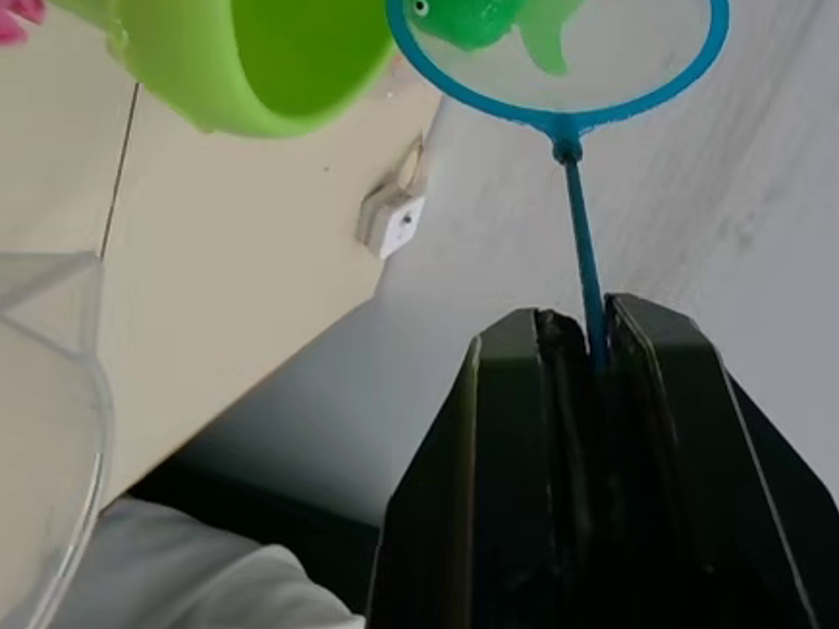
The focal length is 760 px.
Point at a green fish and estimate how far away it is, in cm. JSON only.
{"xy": [465, 8], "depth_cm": 17.6}
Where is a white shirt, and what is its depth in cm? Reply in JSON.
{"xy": [182, 604], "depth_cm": 62.0}
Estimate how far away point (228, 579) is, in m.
0.650
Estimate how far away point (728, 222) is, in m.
0.620
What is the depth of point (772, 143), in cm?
59.1
